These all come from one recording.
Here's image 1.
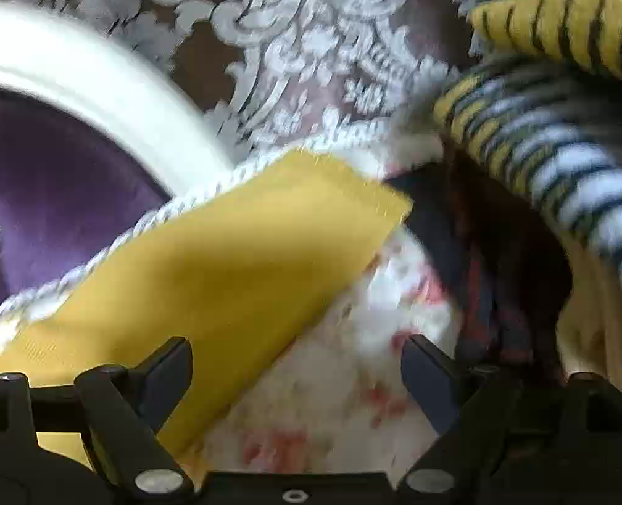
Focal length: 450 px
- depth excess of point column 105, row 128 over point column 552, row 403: 15.9 cm.
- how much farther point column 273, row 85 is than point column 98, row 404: 19.6 cm.
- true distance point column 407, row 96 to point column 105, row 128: 18.8 cm.
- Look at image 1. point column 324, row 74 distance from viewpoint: 27.1 cm.
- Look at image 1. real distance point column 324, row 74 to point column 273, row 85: 3.2 cm.
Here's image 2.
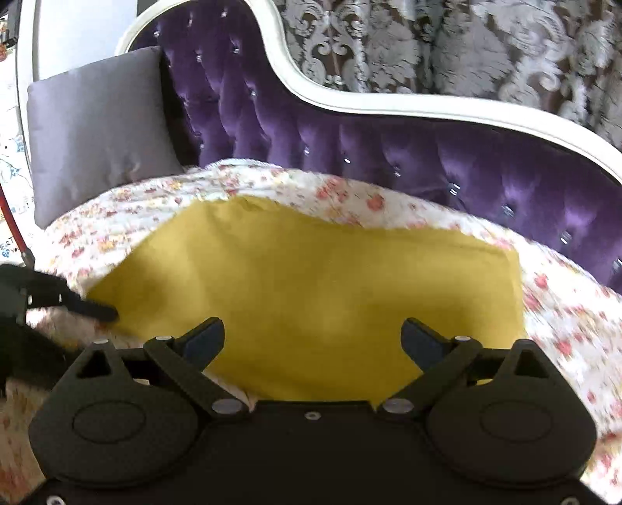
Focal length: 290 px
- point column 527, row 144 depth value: 29.8 cm.
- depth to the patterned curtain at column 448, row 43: 33.2 cm.
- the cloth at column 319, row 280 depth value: 27.1 cm.
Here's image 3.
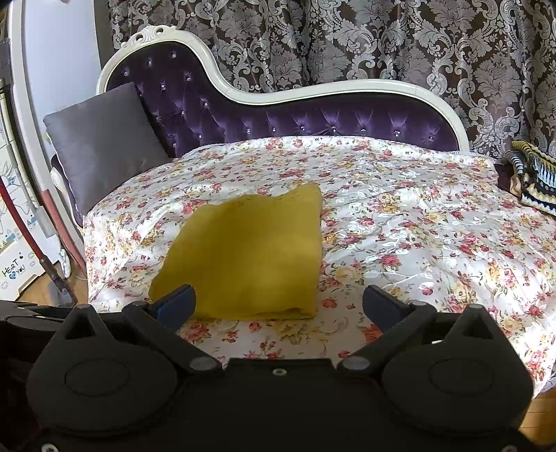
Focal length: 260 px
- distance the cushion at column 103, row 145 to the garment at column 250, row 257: 64.2 cm.
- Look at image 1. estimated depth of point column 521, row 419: 7.3 cm.
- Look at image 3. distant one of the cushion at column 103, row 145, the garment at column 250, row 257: The cushion.
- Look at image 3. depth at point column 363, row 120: 64.9 cm.
